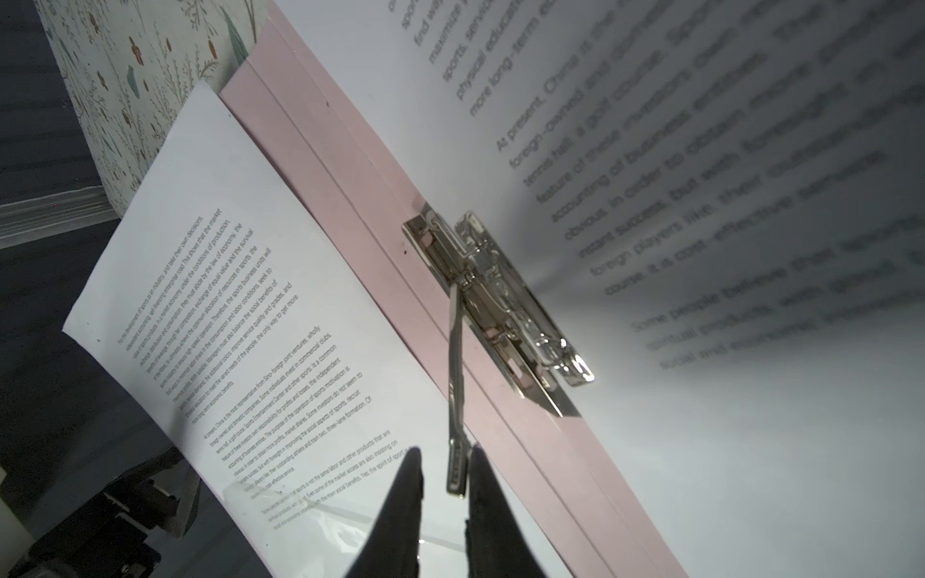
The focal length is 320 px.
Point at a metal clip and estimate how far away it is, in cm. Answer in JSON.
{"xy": [541, 364], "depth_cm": 12.4}
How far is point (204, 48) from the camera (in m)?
0.18
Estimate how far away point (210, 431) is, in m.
0.22
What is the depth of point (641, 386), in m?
0.10
